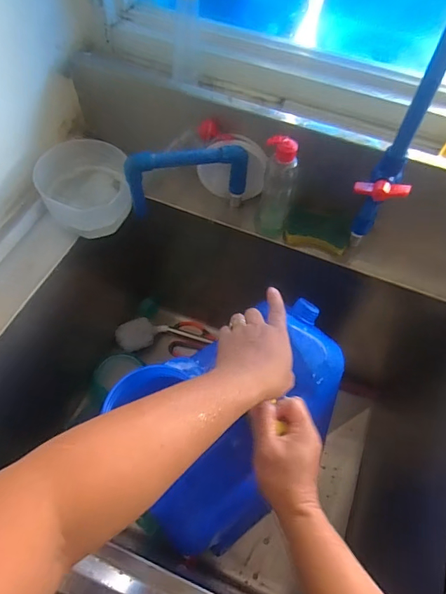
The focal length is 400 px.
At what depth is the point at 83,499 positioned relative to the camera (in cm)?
25.1

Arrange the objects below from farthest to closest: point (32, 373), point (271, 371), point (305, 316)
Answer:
1. point (32, 373)
2. point (305, 316)
3. point (271, 371)

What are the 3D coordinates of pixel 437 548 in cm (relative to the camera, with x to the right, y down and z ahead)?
(24.8, 29.1, 46.6)

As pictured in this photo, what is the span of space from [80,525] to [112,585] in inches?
7.83

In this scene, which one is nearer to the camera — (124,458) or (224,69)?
(124,458)

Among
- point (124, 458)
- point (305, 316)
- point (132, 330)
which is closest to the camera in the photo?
point (124, 458)

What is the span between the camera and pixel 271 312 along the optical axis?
1.603 ft

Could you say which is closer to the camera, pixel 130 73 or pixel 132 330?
pixel 130 73

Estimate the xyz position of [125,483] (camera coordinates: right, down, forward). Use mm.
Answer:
(-67, 129, 278)

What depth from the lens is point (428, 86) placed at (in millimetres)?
426

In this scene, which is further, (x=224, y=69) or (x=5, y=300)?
(x=224, y=69)

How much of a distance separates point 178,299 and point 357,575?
2.494 feet

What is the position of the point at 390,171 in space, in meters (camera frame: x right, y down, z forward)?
(0.210, -0.158, 0.507)

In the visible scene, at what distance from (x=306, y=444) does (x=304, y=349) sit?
12.6cm

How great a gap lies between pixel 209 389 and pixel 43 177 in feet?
1.477

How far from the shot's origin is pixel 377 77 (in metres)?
0.588

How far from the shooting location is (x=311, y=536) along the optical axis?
1.243 feet

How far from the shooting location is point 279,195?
586mm

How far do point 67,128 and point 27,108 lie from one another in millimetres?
111

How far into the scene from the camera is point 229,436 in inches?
17.87

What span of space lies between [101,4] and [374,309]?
0.837 metres

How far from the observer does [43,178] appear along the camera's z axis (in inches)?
24.09

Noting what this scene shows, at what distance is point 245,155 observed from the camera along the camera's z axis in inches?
23.11
